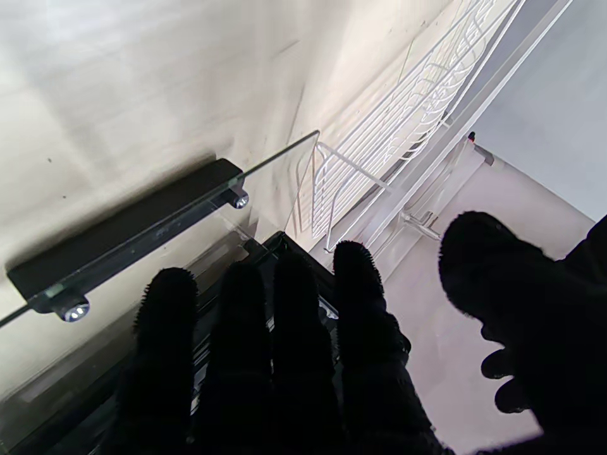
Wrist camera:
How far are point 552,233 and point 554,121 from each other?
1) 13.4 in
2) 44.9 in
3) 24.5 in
1) 13.4 in
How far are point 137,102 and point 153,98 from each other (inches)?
0.3 in
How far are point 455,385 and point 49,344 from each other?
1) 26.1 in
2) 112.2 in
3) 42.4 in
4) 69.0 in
1) 26.1 in
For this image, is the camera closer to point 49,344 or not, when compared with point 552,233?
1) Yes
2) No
1) Yes
